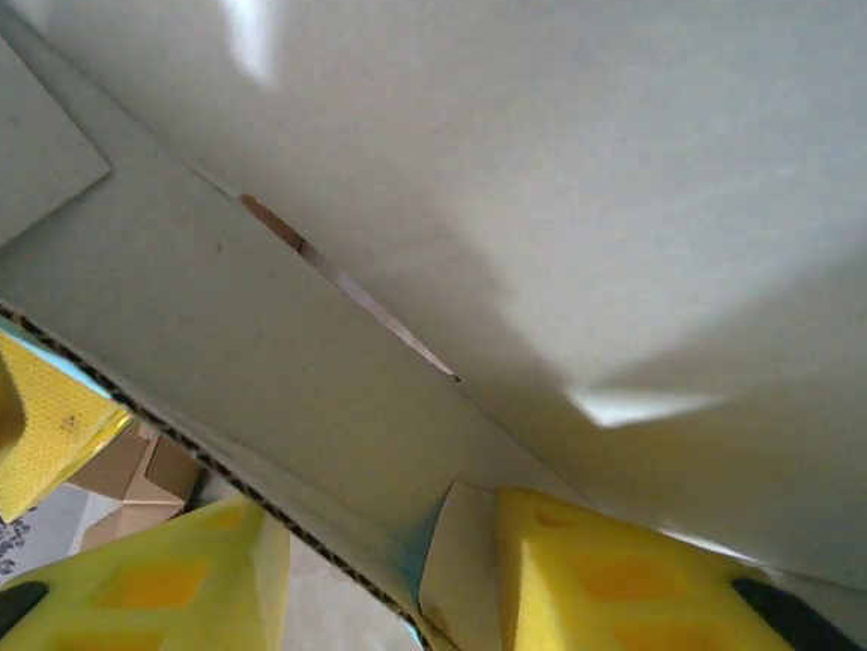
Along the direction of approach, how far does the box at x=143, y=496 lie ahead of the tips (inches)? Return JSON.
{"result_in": 8.1}

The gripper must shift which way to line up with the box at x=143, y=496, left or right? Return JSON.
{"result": "left"}

